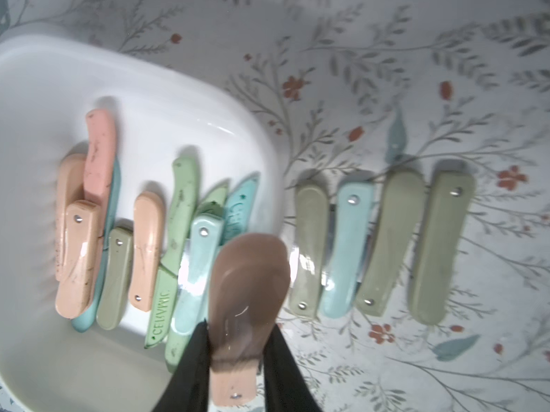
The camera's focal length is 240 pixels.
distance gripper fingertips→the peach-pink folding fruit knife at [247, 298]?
3 centimetres
